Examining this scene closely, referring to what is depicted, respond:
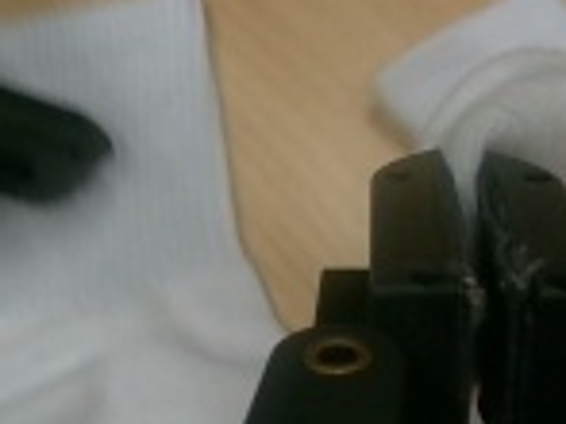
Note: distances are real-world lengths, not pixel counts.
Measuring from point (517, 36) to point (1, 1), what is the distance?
6.43 inches

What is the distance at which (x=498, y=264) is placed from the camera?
0.086 meters

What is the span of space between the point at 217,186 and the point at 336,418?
0.169 metres

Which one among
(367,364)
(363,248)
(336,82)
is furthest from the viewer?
(336,82)

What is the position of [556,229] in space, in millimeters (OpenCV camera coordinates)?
(28, 2, 84)

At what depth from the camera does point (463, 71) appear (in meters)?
0.244

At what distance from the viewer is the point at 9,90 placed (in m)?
0.214

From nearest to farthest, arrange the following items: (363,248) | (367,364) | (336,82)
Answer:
1. (367,364)
2. (363,248)
3. (336,82)

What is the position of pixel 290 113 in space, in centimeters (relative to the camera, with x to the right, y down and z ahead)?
(0.3, -2.9, 24.5)

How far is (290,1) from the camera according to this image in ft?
0.872

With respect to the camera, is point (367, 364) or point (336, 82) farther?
point (336, 82)

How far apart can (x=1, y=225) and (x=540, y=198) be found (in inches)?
6.75

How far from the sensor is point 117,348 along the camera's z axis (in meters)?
0.208

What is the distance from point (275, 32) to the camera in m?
0.260

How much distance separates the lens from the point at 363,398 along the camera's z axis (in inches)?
2.64

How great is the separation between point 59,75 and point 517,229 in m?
0.198

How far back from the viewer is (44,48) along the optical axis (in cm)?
26.1

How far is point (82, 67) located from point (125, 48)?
14 millimetres

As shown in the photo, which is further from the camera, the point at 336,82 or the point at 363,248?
the point at 336,82

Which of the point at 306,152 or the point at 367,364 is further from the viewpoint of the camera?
the point at 306,152

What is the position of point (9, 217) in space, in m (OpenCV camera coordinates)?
(-0.071, 0.001, 0.230)

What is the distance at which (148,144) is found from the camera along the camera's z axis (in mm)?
239

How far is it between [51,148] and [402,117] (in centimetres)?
9.6
